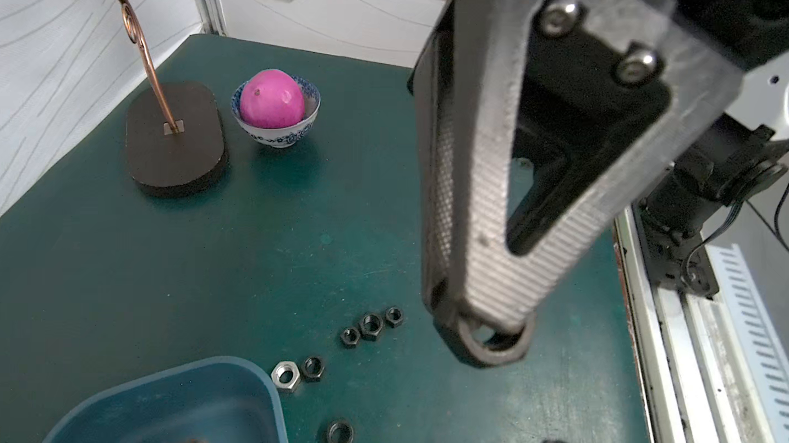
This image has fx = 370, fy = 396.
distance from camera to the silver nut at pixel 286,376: 34.0 centimeters
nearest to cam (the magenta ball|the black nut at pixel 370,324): The black nut
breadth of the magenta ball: 7.5 centimeters
